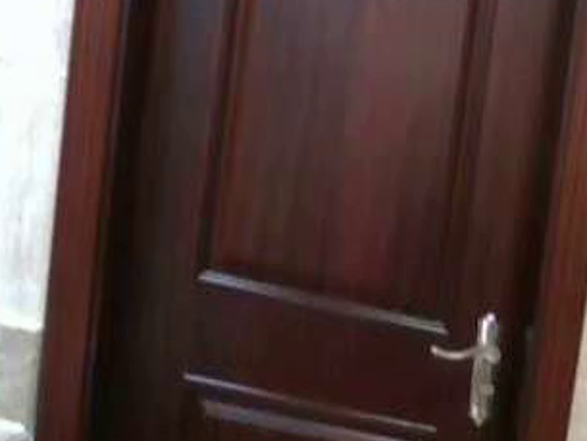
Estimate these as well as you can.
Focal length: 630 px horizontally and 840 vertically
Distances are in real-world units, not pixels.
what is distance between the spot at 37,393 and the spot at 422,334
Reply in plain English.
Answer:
They're about 0.613 m apart.
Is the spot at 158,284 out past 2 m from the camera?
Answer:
no
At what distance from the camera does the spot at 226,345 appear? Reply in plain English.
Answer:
It's roughly 1.087 m from the lens.
